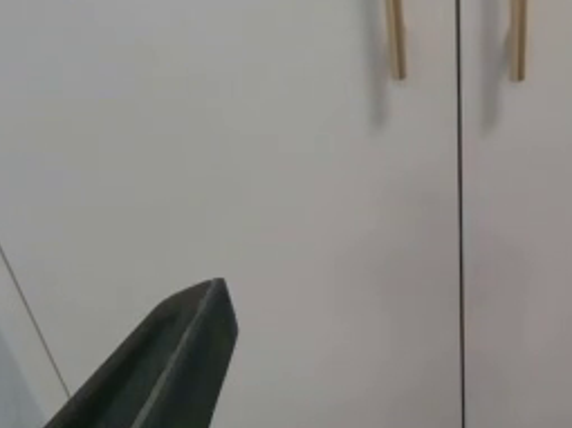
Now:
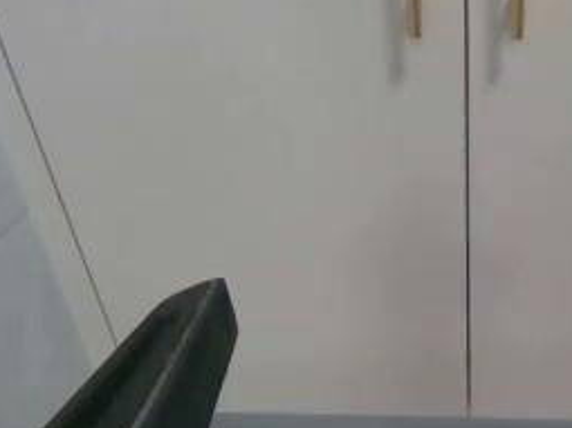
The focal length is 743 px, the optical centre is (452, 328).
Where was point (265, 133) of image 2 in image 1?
[229, 183]
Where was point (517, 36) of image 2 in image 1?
[517, 77]
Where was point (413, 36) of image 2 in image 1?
[397, 78]
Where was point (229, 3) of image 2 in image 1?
[182, 39]
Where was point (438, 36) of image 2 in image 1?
[426, 75]
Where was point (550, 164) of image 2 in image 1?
[555, 217]
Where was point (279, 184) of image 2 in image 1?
[246, 239]
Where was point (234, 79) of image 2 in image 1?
[191, 124]
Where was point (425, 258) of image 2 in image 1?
[413, 318]
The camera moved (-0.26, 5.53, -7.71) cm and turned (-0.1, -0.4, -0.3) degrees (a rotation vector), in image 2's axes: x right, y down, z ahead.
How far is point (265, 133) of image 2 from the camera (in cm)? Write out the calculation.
Same point in image 1: (229, 183)
Lens distortion: small
Corrected for the turn = (229, 183) rotated by (0.1, 0.4, 0.3) degrees = (235, 181)
Shift in y = 181 - 133 = 48 px
Pixels from centre = 181 - 328 = -147 px
Depth = (focal length * move down - pixels from centre * move ahead) / shift = (743 * 5.53 - (-147) * (-7.71)) / 48 = (4108.79 - 1133.37) / 48 = 2975.42 / 48 = 62.0 cm
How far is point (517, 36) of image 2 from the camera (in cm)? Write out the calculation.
Same point in image 1: (517, 77)
Lens distortion: small
Corrected for the turn = (517, 77) rotated by (0.1, 0.4, 0.3) degrees = (524, 76)
Shift in y = 76 - 36 = 40 px
Pixels from centre = 76 - 328 = -252 px
Depth = (focal length * move down - pixels from centre * move ahead) / shift = (743 * 5.53 - (-252) * (-7.71)) / 40 = (4108.79 - 1942.92) / 40 = 2165.87 / 40 = 54.1 cm
